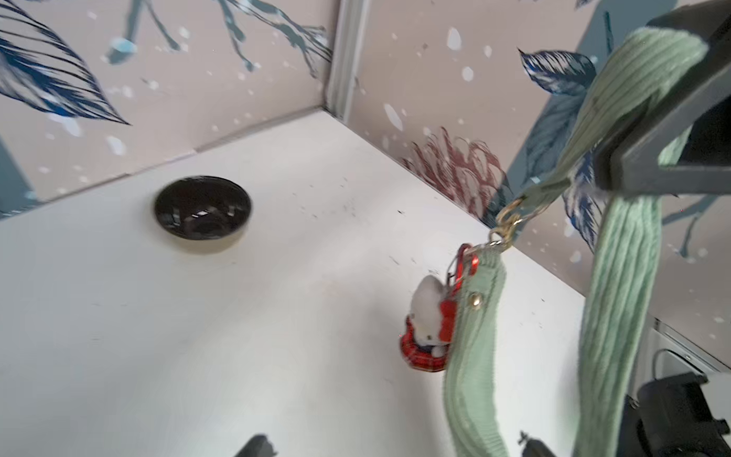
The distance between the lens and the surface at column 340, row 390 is 16.0 in.
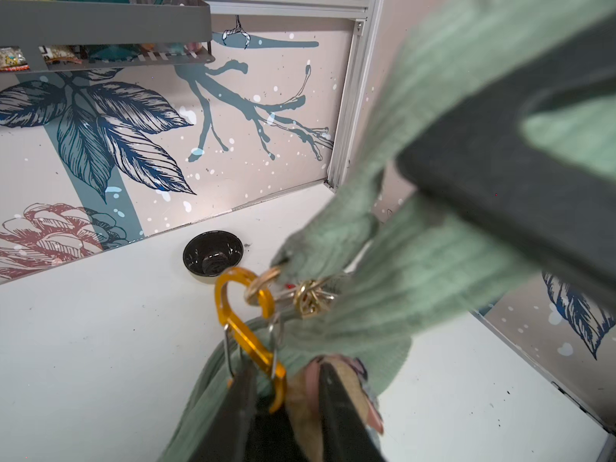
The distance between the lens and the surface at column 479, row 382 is 17.6 in.
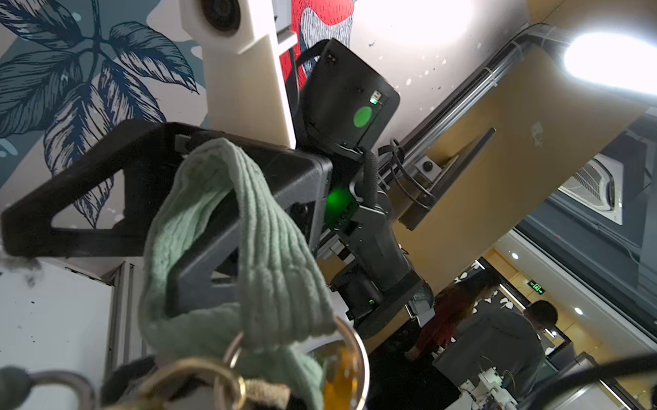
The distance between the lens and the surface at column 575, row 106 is 35.9 in.
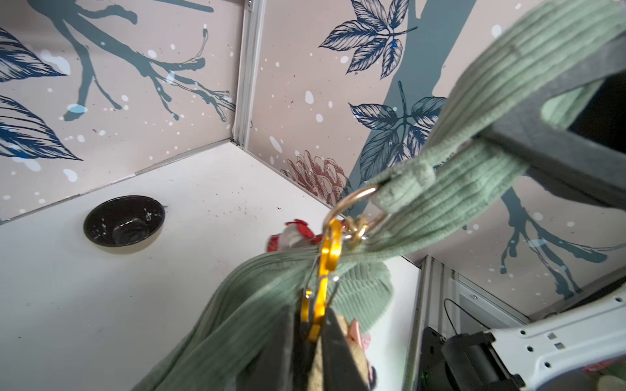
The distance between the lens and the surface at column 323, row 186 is 29.2 in.
